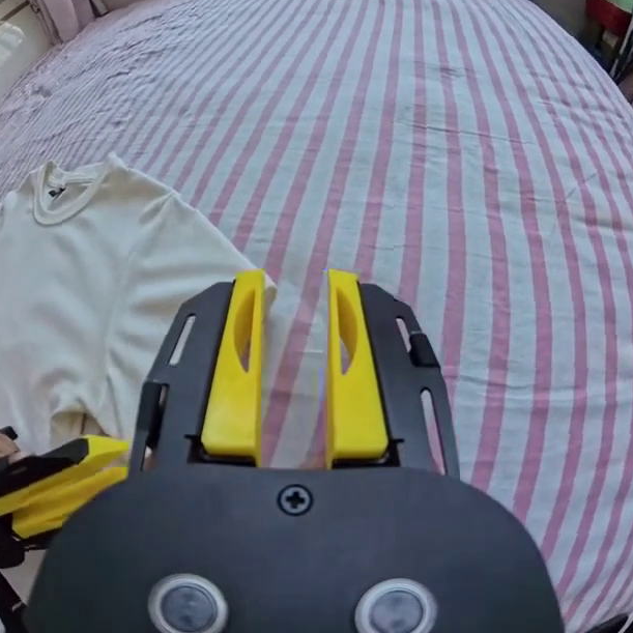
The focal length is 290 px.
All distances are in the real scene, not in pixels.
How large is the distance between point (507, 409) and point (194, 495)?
233 mm

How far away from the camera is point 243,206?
0.291 metres

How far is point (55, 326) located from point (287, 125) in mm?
403

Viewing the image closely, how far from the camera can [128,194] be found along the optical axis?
0.317 m

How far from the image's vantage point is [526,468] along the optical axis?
0.181 metres

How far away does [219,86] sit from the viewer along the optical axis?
0.376 m

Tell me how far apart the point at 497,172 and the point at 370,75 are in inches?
9.72

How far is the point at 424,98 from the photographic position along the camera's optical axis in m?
0.309

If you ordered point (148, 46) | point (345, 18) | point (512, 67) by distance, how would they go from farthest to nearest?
1. point (148, 46)
2. point (345, 18)
3. point (512, 67)

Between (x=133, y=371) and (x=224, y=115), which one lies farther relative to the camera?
(x=224, y=115)

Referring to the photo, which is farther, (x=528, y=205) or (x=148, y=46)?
(x=148, y=46)

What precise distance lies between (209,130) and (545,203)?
443mm

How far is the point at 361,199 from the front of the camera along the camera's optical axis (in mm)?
276

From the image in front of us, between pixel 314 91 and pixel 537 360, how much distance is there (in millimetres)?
427

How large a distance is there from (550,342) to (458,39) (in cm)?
54.7

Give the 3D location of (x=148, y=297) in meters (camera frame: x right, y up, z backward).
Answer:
(-0.172, 0.015, -0.268)

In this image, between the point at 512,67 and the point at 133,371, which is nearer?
the point at 133,371

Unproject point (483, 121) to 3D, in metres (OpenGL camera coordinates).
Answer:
(0.222, 0.240, -0.285)

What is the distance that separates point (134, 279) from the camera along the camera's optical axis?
0.277m

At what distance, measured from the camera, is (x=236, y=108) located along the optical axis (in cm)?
34.9

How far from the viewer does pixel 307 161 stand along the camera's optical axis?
30.0 cm

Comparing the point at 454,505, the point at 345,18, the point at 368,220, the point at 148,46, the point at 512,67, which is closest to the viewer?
the point at 454,505

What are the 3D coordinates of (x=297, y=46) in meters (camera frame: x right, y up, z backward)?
(-0.027, 0.498, -0.391)
